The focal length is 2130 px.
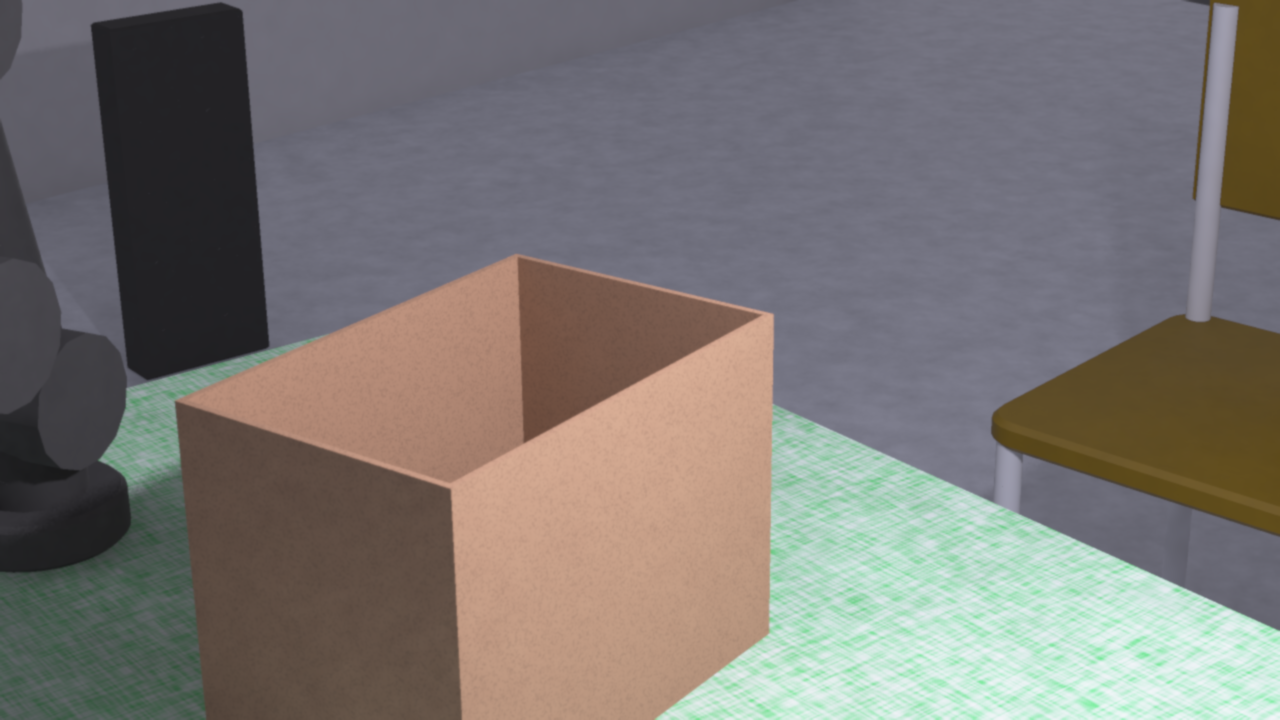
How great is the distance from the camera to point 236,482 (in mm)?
1164

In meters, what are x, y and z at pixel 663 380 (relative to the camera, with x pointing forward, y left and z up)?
(1.204, -0.013, -0.012)

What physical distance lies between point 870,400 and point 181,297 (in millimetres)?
1135

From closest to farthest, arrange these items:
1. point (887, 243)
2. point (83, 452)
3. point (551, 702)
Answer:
1. point (551, 702)
2. point (83, 452)
3. point (887, 243)

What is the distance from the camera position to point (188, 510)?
3.928 feet

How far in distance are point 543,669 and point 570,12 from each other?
4.413 metres

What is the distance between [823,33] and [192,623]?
4.544m

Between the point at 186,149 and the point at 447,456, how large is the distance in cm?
216.4

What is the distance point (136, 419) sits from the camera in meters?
1.706

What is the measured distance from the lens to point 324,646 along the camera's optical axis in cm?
116.3

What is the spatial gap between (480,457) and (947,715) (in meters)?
0.351

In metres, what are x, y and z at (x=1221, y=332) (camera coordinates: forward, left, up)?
(2.383, -0.651, 0.031)

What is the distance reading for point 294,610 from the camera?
1.169 meters

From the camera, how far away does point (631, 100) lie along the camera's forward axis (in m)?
5.115

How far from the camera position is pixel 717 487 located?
50.35 inches

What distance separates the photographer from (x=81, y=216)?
431.6 cm

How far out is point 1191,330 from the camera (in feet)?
7.840

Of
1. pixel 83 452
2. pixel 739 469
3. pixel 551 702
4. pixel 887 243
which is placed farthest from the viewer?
pixel 887 243

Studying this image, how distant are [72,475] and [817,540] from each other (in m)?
0.521

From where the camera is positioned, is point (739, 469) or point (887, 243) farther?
point (887, 243)

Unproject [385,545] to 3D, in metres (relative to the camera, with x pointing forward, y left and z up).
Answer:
(1.107, 0.132, -0.096)
